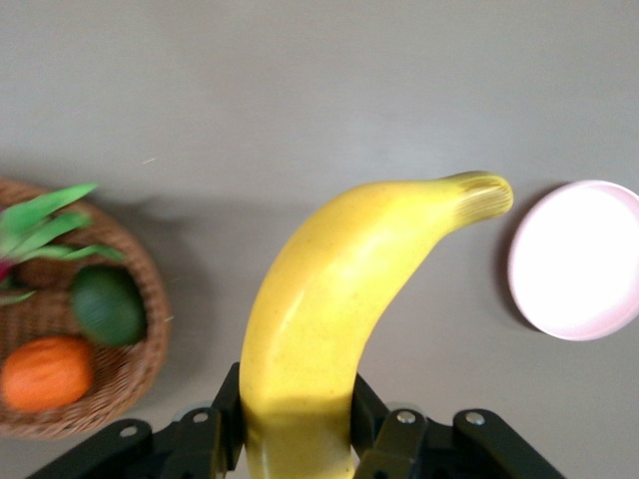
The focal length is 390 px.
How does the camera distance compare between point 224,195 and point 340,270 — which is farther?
point 224,195

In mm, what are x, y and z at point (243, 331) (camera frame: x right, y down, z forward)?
(-93, 107, 457)

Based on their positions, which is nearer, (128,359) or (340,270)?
(340,270)

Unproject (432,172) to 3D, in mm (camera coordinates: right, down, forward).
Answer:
(130, -81, 451)

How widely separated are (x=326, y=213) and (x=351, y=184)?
326mm

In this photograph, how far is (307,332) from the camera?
115 mm

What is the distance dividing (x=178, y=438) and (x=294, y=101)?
379 millimetres

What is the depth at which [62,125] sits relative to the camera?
0.400 meters

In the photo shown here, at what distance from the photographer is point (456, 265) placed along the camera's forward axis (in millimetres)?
472

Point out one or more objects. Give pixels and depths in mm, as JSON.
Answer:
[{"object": "pink plate", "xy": [577, 261], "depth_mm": 479}, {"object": "banana", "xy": [339, 289], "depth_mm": 114}]

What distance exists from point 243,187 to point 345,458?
34.3 cm

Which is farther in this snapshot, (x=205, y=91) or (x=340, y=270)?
(x=205, y=91)

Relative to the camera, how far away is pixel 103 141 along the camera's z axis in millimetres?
407

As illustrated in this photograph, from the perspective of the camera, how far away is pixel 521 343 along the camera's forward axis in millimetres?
498

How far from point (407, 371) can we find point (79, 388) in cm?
36.5

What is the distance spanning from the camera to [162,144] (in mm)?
414

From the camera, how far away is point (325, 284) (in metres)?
0.113

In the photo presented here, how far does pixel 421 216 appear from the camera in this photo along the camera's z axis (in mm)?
122
